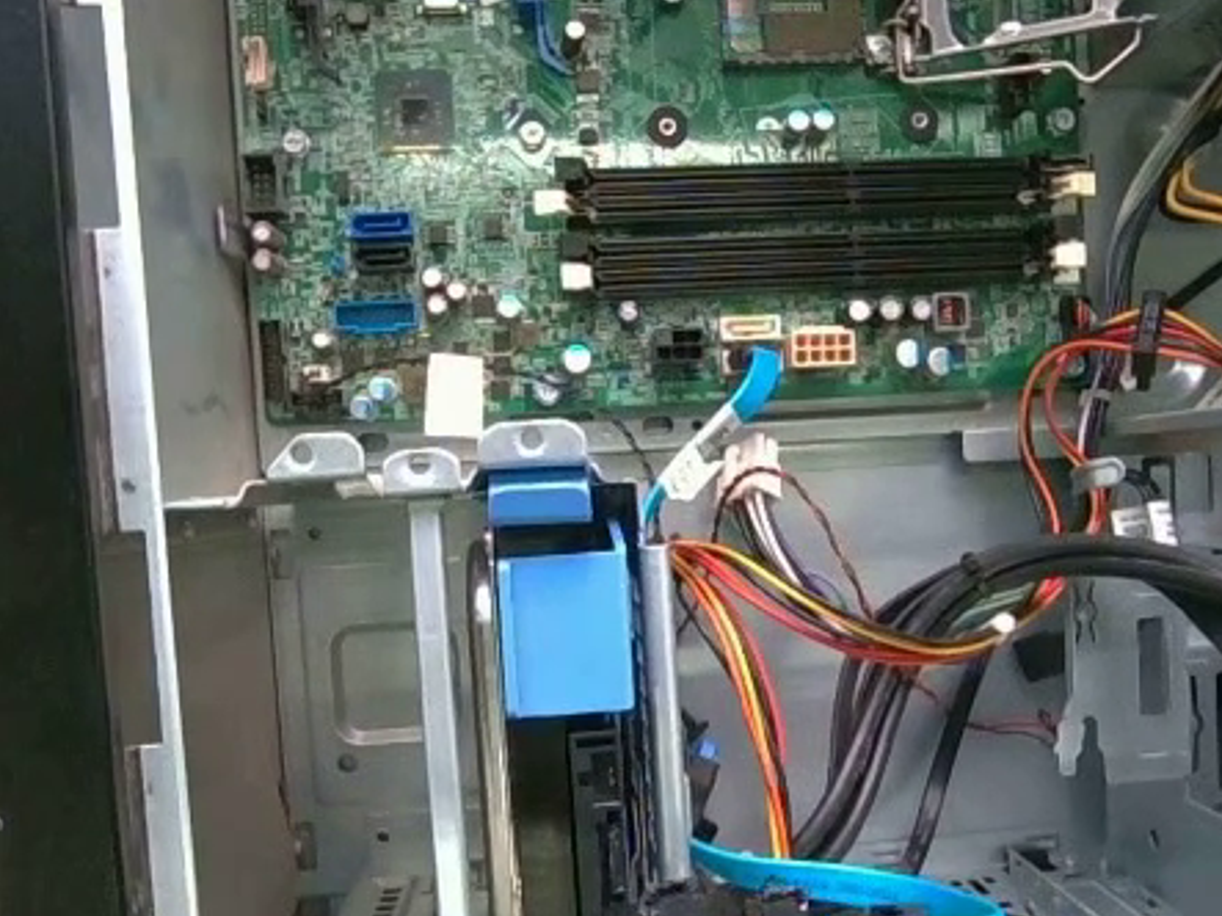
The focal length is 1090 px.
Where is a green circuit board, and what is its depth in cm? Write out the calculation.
Position in the image: (398, 95)
Endpoints: (242, 142), (1078, 119)
Apparent span = sqrt((1078 - 242)**2 + (142 - 119)**2) = 836 px
True span ~ 24.8 cm
Depth = focal length * true span / apparent span = 1090 * 24.8 / 836 = 32.3 cm
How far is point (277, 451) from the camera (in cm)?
31.8
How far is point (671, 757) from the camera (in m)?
0.192
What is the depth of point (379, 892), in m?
0.314
